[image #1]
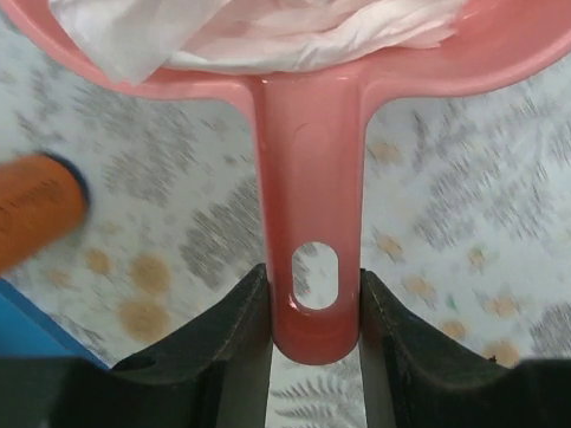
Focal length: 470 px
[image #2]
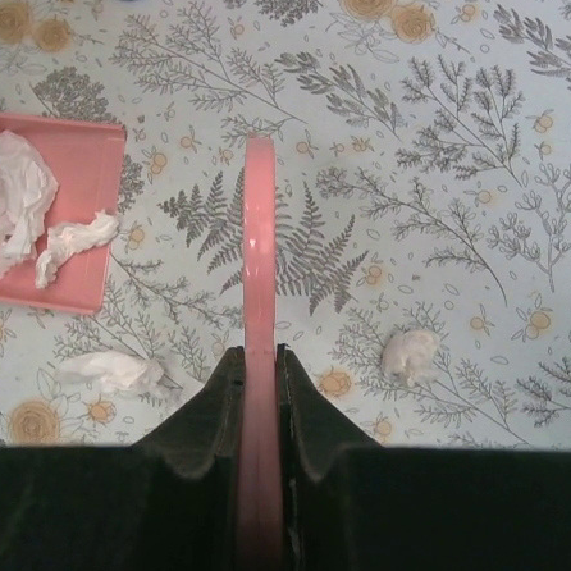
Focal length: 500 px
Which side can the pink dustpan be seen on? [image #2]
left
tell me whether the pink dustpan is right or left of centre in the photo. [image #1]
right
